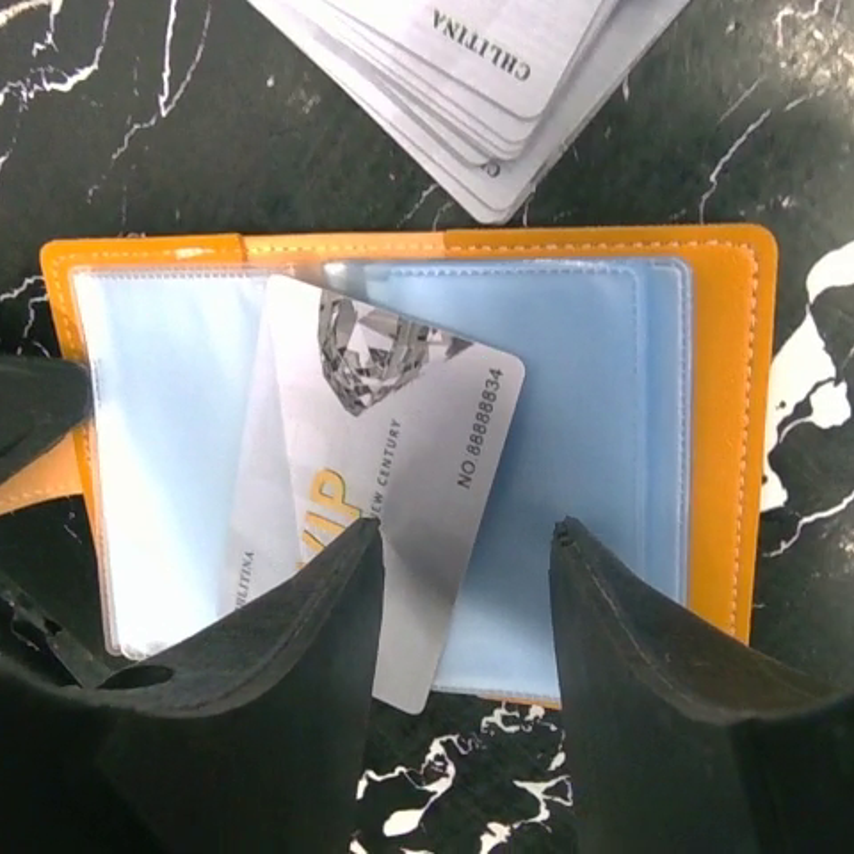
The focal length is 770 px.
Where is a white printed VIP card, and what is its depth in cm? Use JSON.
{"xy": [381, 399], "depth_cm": 15.2}
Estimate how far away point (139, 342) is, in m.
0.171
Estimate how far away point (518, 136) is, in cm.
12.5
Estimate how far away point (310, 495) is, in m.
0.164
